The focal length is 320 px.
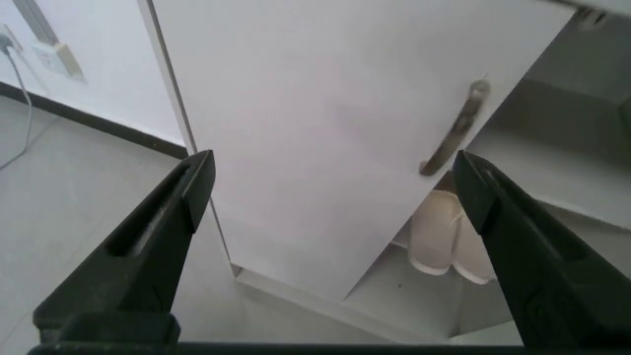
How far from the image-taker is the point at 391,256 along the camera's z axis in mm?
685

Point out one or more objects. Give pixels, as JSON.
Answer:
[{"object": "white slippers", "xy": [449, 232]}]

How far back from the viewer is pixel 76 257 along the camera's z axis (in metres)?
0.75

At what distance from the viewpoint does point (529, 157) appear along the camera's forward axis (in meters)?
0.37

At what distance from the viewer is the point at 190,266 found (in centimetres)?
75.6
